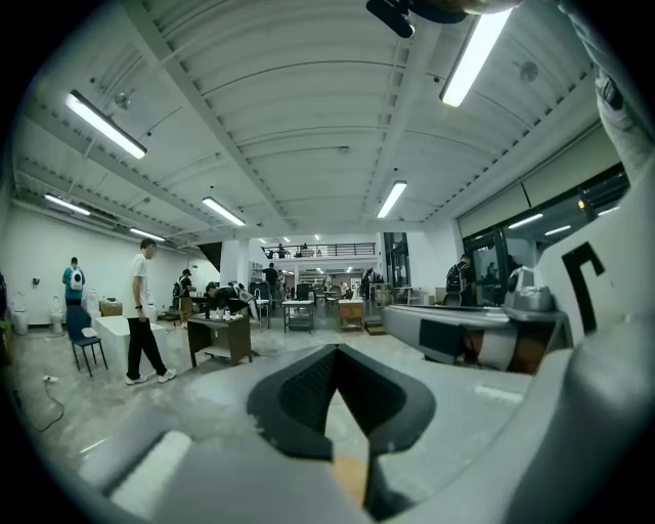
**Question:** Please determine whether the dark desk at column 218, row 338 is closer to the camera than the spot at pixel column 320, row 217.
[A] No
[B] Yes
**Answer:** [B]

